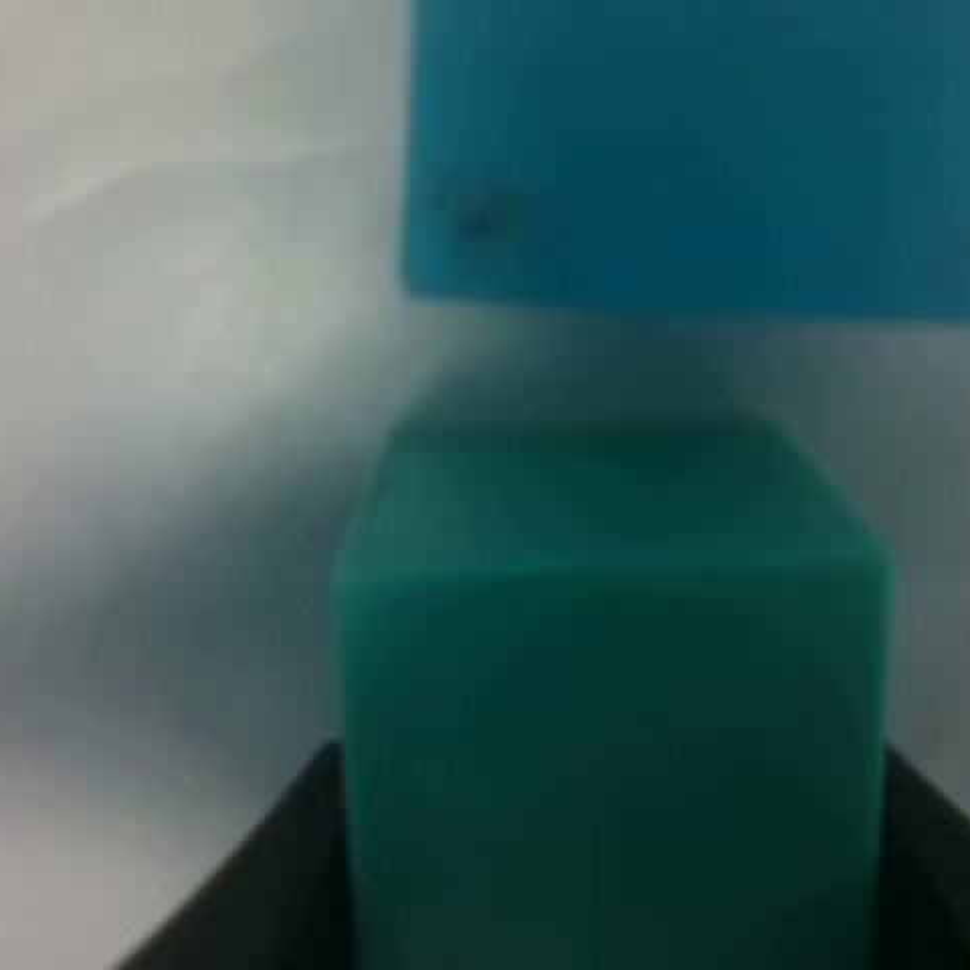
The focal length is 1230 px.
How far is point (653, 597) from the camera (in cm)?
9.7
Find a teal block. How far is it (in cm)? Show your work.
Location: (613, 631)
Edges: (344, 698), (882, 698)
Span in the image = 882 - 344 = 538 px
Physical span ≈ 4.4 cm
Distance = focal length * physical span / span in the image = 1230 * 4.4 / 538 = 10.1 cm
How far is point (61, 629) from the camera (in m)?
0.121
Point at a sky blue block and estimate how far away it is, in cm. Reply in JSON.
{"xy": [623, 156], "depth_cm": 9.3}
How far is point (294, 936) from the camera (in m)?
0.096
